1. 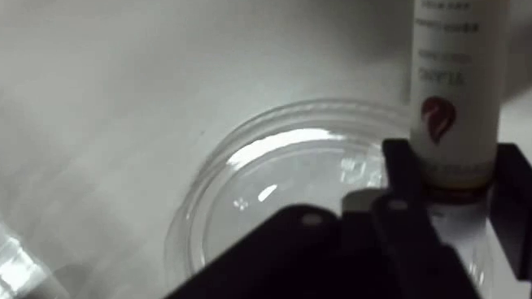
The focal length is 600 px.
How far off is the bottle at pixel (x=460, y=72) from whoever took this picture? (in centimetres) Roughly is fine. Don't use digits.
fourteen centimetres
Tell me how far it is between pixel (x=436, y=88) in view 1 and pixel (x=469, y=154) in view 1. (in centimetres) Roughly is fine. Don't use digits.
two centimetres
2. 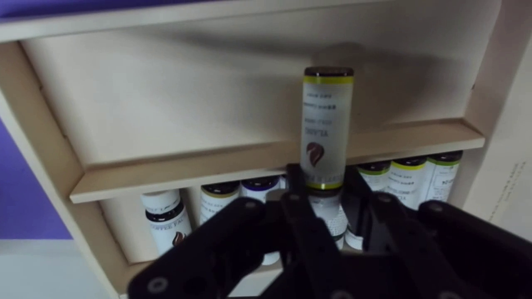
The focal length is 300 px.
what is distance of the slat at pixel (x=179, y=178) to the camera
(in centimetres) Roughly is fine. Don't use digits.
eighteen centimetres
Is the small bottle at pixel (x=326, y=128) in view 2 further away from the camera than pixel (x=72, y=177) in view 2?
no
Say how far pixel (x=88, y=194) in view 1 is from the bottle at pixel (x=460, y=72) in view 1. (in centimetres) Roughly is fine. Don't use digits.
sixteen centimetres
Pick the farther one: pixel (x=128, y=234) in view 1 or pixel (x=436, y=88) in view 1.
pixel (x=128, y=234) in view 1
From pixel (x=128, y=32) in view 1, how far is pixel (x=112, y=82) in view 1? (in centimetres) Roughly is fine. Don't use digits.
two centimetres
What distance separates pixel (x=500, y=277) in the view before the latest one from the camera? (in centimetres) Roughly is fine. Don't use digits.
twenty-three centimetres
